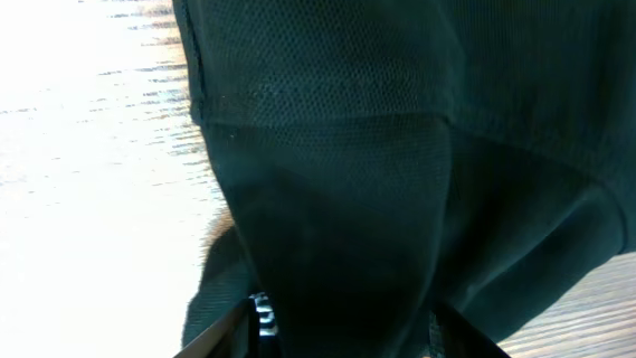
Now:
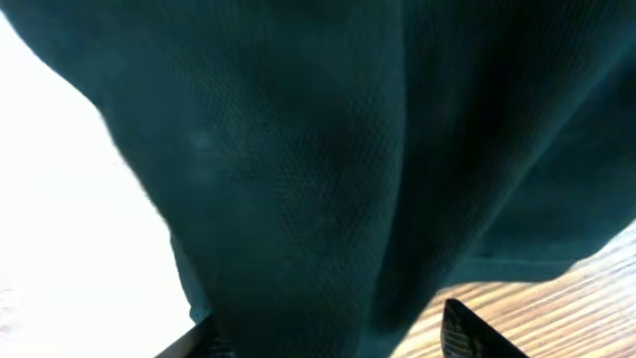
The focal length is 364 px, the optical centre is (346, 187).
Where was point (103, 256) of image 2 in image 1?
[153, 275]
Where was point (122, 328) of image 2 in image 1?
[135, 332]
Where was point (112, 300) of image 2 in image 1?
[140, 308]
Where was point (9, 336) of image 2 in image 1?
[46, 318]
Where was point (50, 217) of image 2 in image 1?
[133, 240]
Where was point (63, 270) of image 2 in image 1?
[118, 278]
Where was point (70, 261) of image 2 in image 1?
[128, 273]
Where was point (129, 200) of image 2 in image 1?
[193, 242]
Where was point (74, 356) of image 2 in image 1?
[84, 346]
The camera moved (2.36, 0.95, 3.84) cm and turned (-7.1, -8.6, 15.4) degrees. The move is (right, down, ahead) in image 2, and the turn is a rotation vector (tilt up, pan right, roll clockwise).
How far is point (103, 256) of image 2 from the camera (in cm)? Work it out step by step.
Match in image 1: (153, 275)
Lens distortion: small
Without the rotation = (153, 275) rotated by (7.1, 8.6, -15.4) degrees = (243, 262)
Parallax in x = 243 − 103 = 140 px
Pixels from centre = 243 − 346 = -103 px
Depth = (focal length × move right − pixels from centre × move ahead) ÷ parallax = (364 × 2.36 − (-103) × 3.84) ÷ 140 = (859.04 − (-395.52)) ÷ 140 = 1254.56 ÷ 140 = 9.0 cm
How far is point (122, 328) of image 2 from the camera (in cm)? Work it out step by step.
Match in image 1: (135, 332)
Lens distortion: small
Without the rotation = (135, 332) rotated by (7.1, 8.6, -15.4) degrees = (244, 313)
Parallax in x = 244 − 122 = 122 px
Pixels from centre = 244 − 346 = -102 px
Depth = (focal length × move right − pixels from centre × move ahead) ÷ parallax = (364 × 2.36 − (-102) × 3.84) ÷ 122 = (859.04 − (-391.68)) ÷ 122 = 1250.72 ÷ 122 = 10.3 cm
